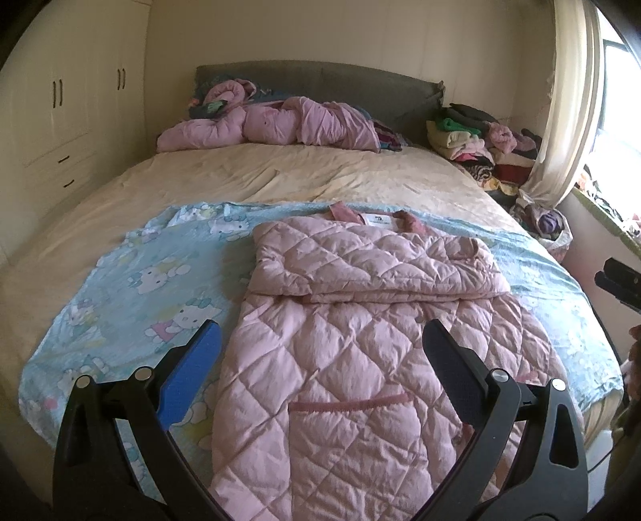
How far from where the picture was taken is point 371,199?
0.757 meters

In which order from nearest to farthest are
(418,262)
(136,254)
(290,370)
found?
(290,370)
(418,262)
(136,254)

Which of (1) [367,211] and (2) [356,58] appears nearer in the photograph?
(1) [367,211]

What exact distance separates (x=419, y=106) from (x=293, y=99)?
3.702 ft

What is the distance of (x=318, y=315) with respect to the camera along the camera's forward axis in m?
0.342

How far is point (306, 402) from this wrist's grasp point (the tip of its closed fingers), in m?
0.163

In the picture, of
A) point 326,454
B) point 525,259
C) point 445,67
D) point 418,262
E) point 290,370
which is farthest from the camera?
point 445,67

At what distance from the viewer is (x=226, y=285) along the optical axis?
1.334ft

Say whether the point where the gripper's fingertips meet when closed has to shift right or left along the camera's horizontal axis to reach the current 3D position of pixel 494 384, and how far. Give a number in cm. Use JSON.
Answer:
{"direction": "right", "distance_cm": 5.7}

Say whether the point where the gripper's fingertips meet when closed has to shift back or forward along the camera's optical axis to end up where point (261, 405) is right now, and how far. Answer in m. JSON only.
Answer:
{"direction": "forward", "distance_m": 0.091}

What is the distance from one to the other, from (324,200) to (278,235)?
33.4 cm

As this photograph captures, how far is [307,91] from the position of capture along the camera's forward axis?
1652 mm

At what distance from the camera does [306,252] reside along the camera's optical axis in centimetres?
39.8

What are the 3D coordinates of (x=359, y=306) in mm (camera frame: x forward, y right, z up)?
(365, 59, -77)

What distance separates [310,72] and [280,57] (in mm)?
356

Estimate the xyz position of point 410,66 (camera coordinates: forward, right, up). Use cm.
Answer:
(163.2, 81.5, 170.6)

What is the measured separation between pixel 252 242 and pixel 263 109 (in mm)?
1134

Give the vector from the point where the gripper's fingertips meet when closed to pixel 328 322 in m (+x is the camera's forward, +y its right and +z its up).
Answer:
(0.201, 0.012, -0.057)

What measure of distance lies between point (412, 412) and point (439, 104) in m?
2.260

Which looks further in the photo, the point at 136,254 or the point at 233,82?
the point at 233,82

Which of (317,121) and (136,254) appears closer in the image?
(136,254)

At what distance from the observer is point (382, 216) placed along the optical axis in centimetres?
60.3

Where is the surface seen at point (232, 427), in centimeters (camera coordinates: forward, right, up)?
(19.6, -8.9, -17.6)

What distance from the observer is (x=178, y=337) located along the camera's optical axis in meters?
0.307

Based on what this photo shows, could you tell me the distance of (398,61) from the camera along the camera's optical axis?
1618mm

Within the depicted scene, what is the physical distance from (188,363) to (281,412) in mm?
191

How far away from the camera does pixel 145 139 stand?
1966 millimetres
